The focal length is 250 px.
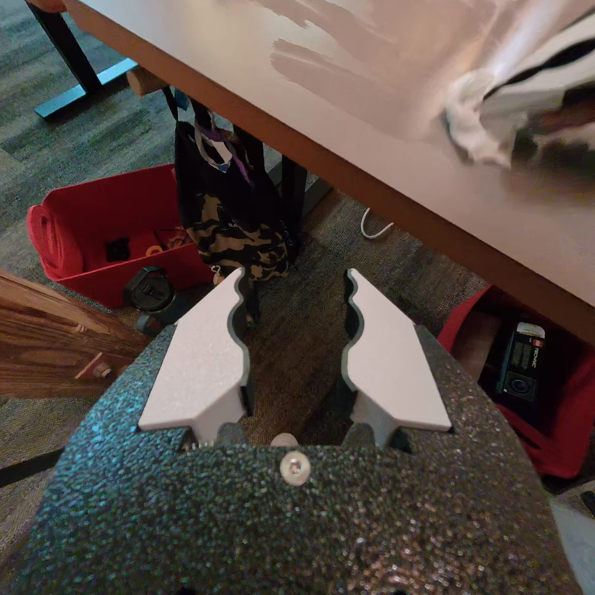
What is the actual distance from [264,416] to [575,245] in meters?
0.801

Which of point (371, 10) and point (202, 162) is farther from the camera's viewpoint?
point (202, 162)

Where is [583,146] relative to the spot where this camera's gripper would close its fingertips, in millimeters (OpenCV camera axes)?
(270, -128, 83)

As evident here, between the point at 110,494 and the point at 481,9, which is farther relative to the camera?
the point at 481,9

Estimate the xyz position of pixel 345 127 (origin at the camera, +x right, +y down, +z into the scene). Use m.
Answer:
(0.043, -0.150, 0.221)

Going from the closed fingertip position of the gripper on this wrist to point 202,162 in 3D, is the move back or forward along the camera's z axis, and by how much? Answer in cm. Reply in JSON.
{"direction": "forward", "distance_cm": 27.0}

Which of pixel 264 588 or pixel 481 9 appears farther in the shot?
pixel 481 9

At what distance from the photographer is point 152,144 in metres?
1.146

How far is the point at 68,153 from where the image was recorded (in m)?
1.099

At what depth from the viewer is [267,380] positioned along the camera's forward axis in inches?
32.76

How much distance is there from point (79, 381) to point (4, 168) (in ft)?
3.631

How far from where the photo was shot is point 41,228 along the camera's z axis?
67.5cm

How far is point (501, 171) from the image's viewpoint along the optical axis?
21.7cm

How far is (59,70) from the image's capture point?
1.277 meters

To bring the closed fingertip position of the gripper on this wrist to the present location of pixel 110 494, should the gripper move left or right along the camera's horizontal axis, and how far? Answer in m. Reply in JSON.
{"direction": "left", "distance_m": 0.037}

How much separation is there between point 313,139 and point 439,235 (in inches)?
5.26

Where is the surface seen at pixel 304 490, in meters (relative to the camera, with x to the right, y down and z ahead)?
(0.001, 0.037, 0.047)

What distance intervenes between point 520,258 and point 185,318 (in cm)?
23.1

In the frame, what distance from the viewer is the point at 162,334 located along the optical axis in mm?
88

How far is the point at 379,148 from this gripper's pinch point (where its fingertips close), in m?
0.148

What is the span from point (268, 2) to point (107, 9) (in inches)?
6.60

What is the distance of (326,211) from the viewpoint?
3.546ft

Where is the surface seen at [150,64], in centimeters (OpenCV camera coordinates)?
(-15.4, -24.4, 26.1)

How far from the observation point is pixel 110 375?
67.3cm

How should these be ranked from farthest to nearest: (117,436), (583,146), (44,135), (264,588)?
(44,135)
(583,146)
(117,436)
(264,588)

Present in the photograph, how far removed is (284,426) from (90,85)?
1.749 meters

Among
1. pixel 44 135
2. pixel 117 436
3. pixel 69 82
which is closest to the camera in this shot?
pixel 117 436
